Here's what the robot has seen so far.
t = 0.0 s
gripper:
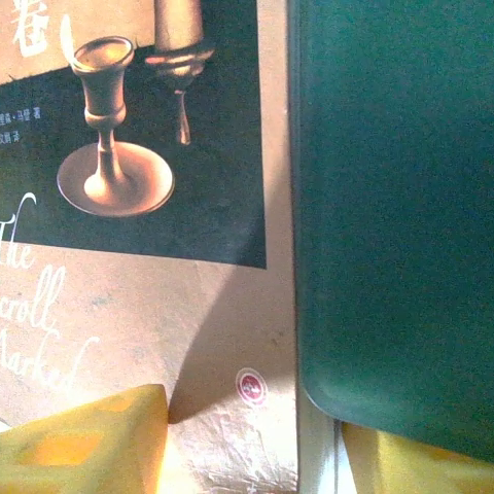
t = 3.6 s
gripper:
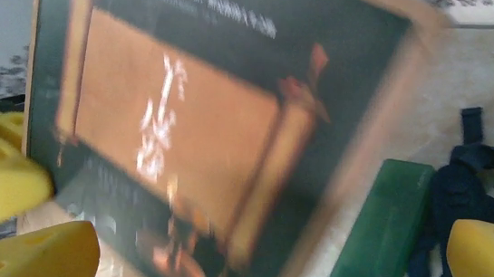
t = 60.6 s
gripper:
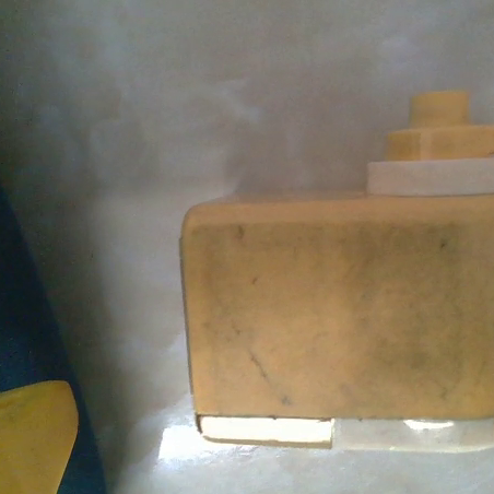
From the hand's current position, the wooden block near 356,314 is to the right.
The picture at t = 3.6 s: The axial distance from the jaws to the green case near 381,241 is 22.3 cm.
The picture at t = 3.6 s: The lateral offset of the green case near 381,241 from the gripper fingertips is 12.3 cm right.
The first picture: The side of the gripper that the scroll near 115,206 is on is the left.
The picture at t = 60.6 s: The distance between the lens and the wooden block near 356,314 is 9.4 cm.
